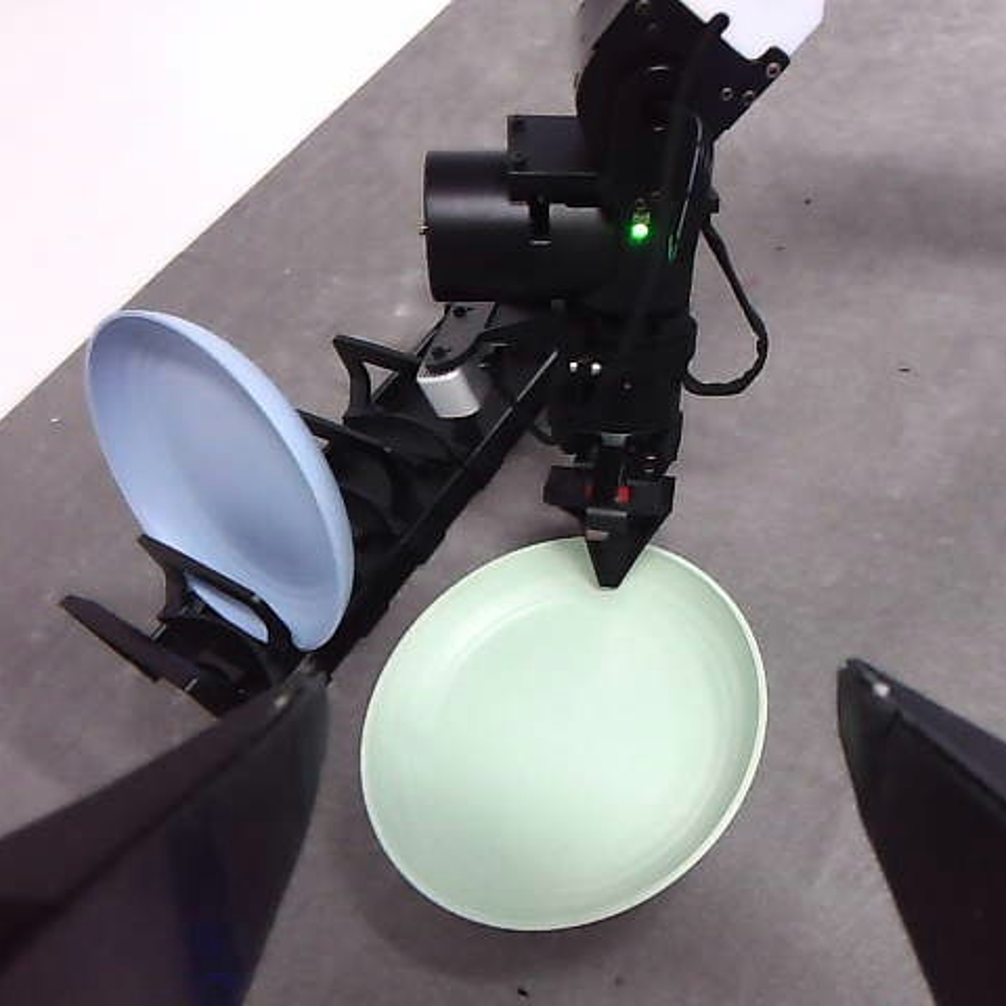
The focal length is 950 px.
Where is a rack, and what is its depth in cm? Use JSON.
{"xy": [403, 493], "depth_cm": 55.8}
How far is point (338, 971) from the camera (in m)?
0.43
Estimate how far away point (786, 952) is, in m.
0.39
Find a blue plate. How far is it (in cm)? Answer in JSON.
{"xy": [210, 464], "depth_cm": 53.6}
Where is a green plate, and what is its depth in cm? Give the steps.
Location: (562, 763)
Opposite edges: (411, 885), (714, 583)
Size in the image = sqrt((714 - 411)^2 + (885 - 583)^2) = 428 px
Real size: about 20.0 cm
Distance = focal length * real size / size in the image = 950 * 20.0 / 428 = 44.4 cm
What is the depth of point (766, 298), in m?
0.63
